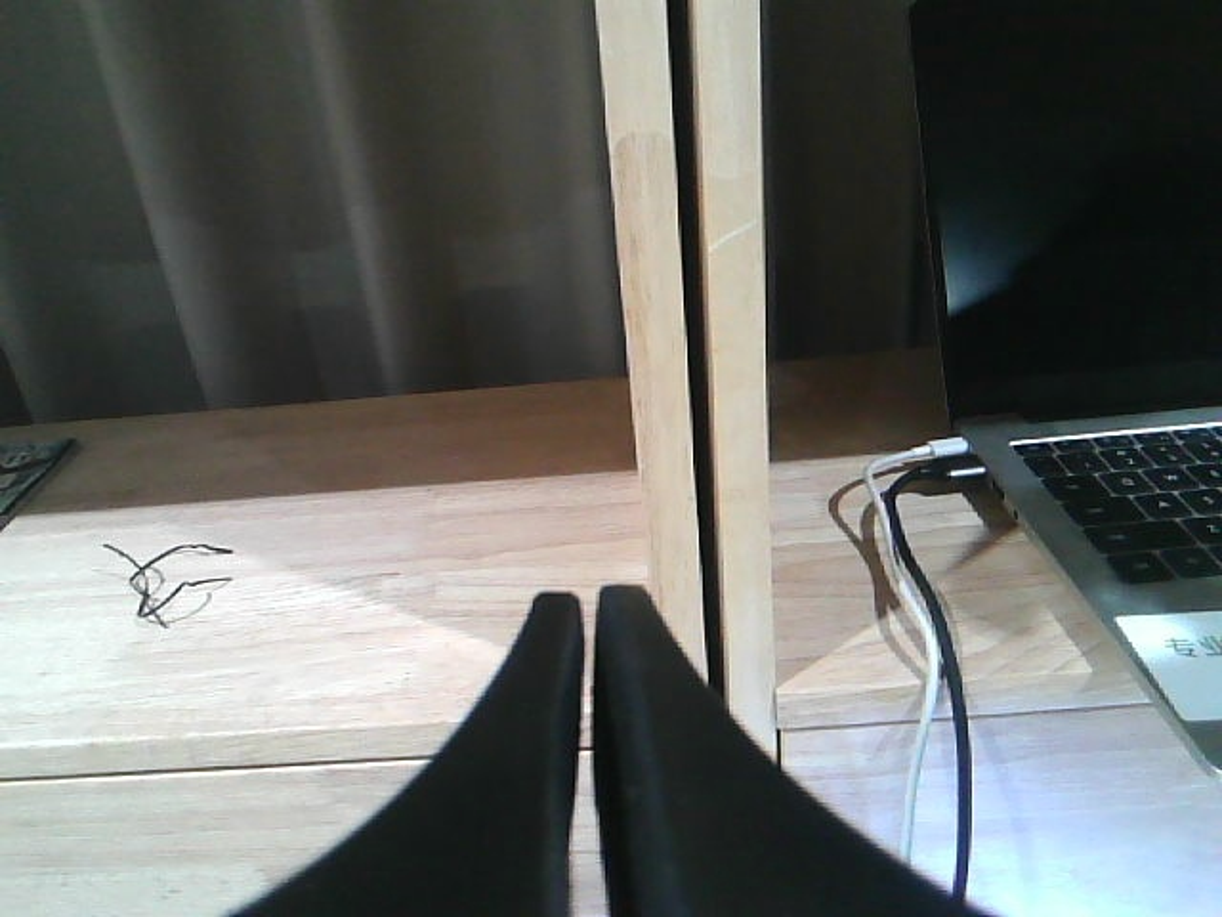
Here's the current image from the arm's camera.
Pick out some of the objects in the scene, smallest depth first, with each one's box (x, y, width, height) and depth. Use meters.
- wooden post: [596, 0, 110, 672]; 0.245 m
- wooden post: [689, 0, 88, 755]; 0.250 m
- black wire: [103, 543, 130, 86]; 0.431 m

